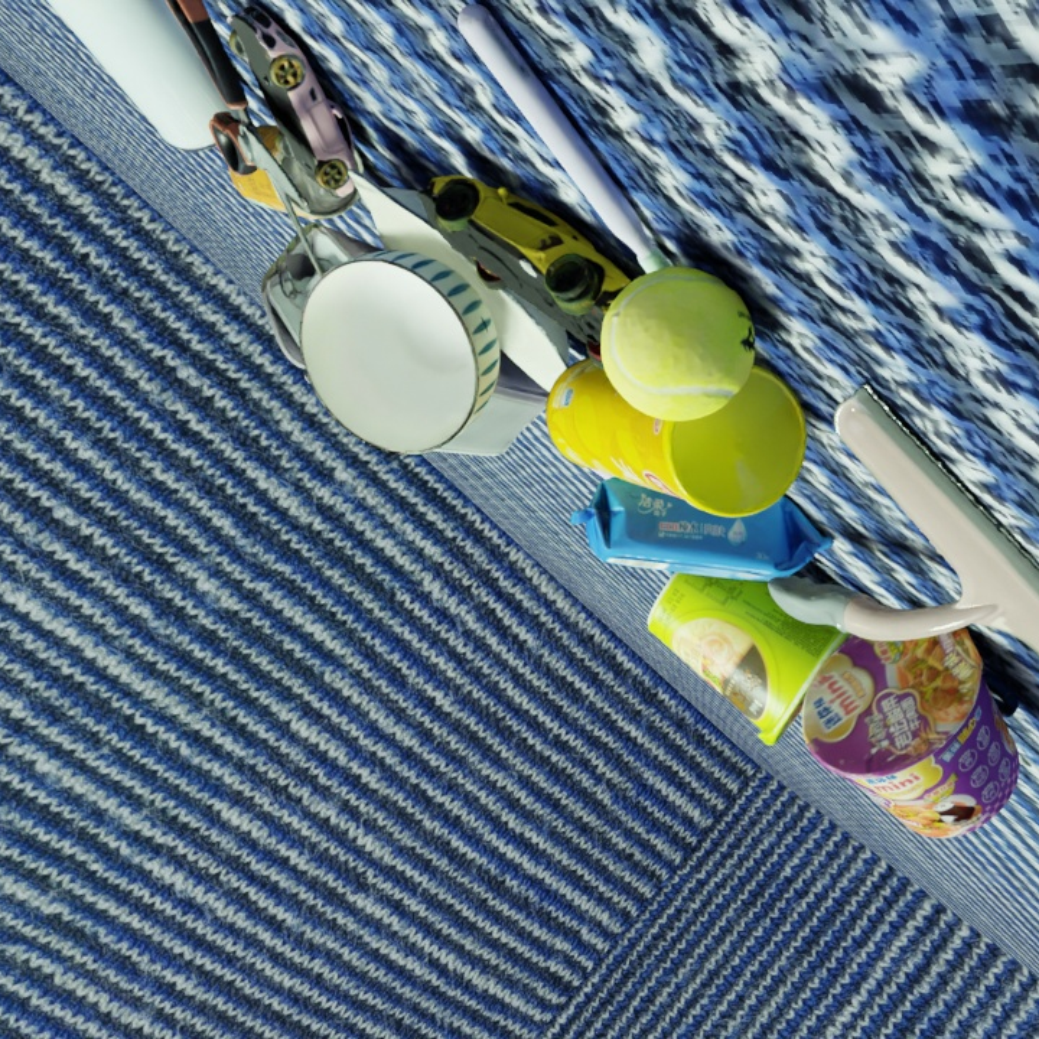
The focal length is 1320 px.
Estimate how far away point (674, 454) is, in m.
0.667
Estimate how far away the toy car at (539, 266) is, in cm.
66.3
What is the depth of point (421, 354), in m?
0.884
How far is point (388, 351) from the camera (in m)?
0.739
